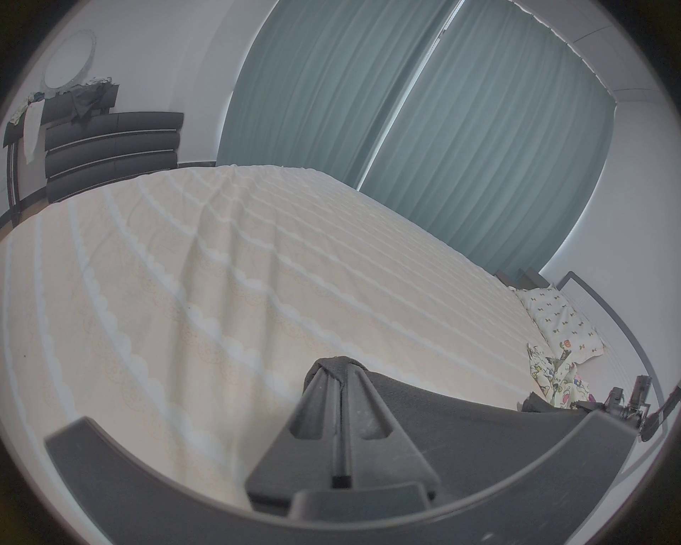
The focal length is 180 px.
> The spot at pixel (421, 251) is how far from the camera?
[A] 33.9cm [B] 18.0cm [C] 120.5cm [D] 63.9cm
D
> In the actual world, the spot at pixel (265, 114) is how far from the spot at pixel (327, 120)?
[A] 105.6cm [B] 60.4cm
B
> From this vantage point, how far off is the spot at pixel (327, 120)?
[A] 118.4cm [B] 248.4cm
A
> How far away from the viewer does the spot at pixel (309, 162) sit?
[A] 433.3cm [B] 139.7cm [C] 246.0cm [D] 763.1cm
B
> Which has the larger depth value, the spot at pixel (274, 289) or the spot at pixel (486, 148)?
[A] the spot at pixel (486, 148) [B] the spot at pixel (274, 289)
A
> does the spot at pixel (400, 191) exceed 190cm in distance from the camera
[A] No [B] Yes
A
